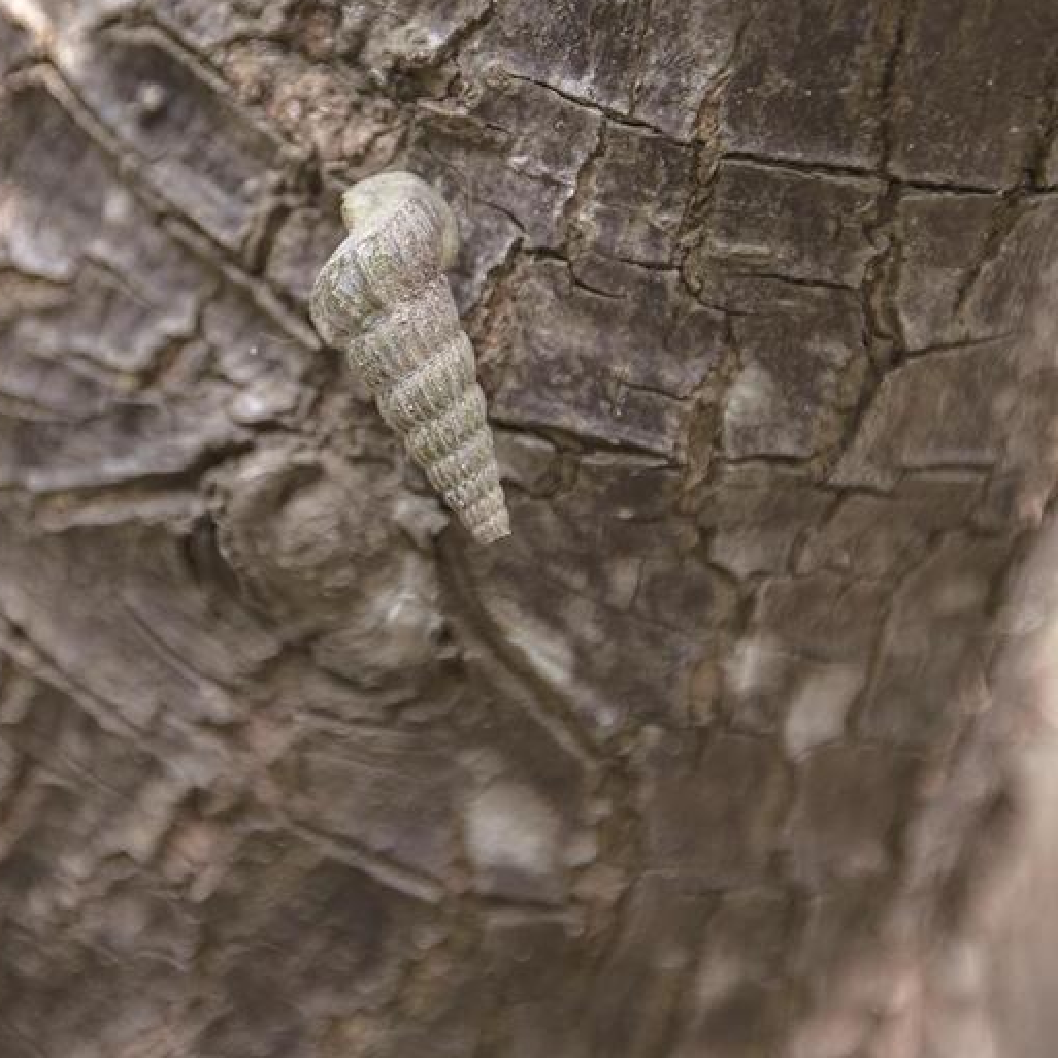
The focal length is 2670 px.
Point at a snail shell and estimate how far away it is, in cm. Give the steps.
Location: (411, 341)
Edge pixels: (361, 180), (477, 539)
Apparent size = sqrt((477 - 361)^2 + (539 - 180)^2) = 377 px
Physical size ≈ 2.7 cm
Depth = focal length * physical size / apparent size = 2670 * 2.7 / 377 = 19.1 cm
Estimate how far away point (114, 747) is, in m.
0.214
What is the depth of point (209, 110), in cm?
20.2
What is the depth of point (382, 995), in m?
0.215
